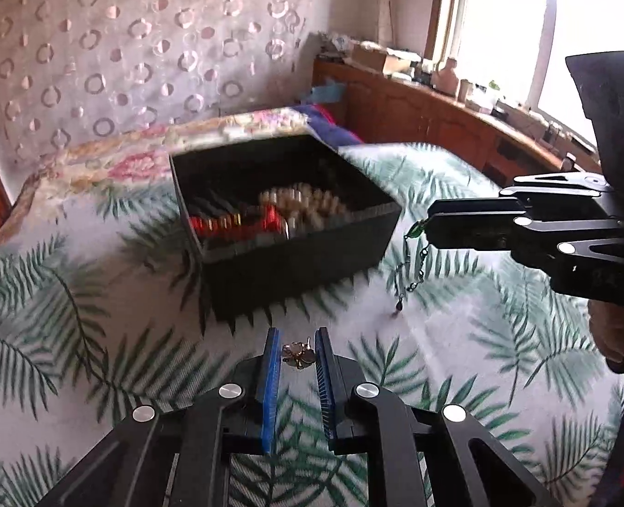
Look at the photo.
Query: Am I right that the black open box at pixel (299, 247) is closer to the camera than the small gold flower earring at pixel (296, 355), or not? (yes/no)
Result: no
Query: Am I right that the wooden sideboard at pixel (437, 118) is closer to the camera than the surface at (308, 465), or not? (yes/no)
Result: no
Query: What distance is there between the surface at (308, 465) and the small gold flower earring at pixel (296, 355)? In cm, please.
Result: ~5.9 cm
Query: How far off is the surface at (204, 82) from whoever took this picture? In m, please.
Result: ~1.580 m
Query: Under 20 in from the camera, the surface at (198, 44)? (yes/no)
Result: no
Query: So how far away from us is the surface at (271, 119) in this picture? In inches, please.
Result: ~47.9 in
